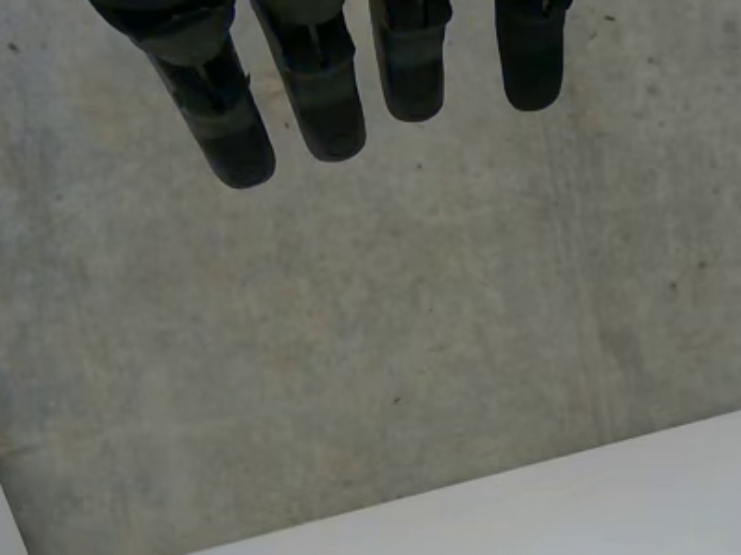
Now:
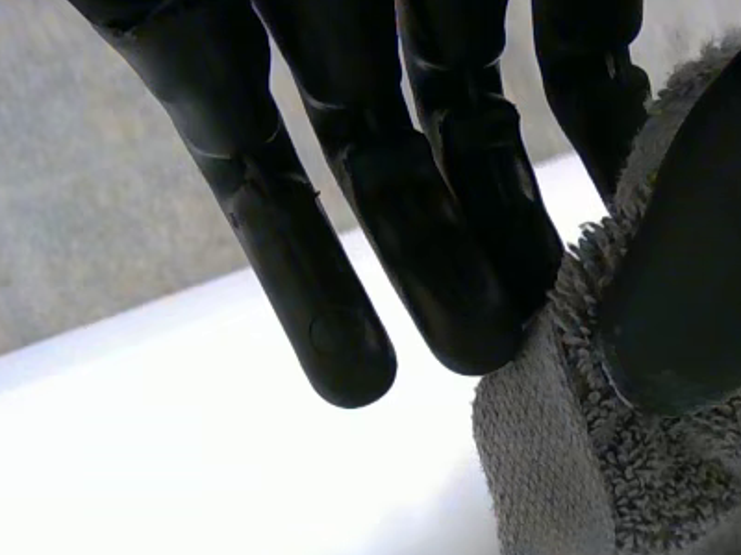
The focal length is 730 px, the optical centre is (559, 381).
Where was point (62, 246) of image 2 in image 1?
[213, 476]
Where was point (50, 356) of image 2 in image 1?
out of view
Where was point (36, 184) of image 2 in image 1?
[205, 423]
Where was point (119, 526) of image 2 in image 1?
out of view
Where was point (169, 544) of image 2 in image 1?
out of view
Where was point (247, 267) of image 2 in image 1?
[365, 506]
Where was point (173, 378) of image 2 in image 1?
out of view
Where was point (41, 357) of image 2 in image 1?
out of view
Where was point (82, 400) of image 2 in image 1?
out of view
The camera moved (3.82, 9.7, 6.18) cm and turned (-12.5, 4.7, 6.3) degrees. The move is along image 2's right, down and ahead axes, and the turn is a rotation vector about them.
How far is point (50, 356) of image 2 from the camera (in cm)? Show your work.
Match in image 1: out of view, so can't triangulate
Estimated depth ≈ 58.1 cm
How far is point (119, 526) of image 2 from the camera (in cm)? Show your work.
Match in image 1: out of view, so can't triangulate
Estimated depth ≈ 28.3 cm
